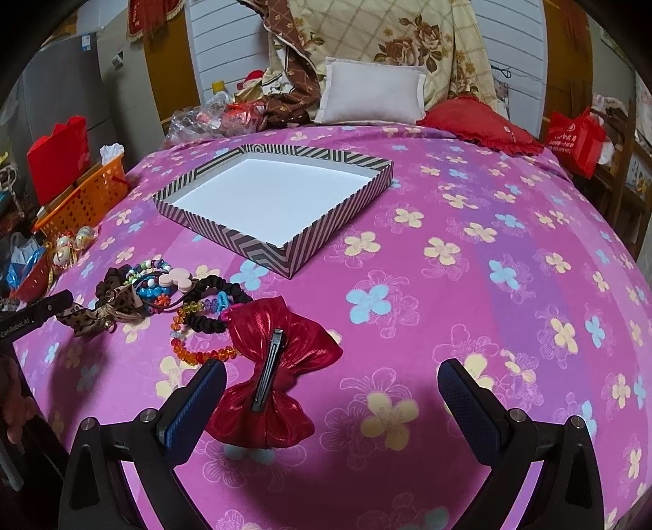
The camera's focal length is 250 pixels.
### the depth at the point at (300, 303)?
20.6cm

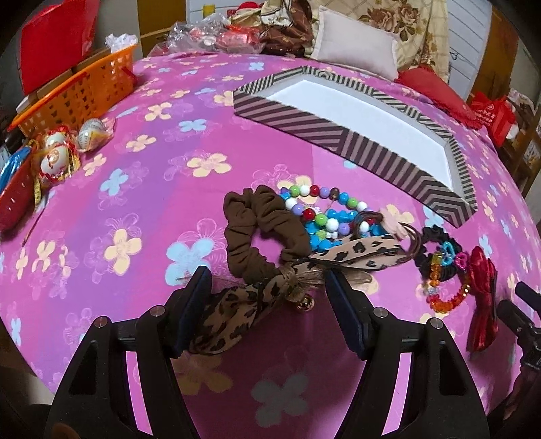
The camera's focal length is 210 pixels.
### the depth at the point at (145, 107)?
27.8cm

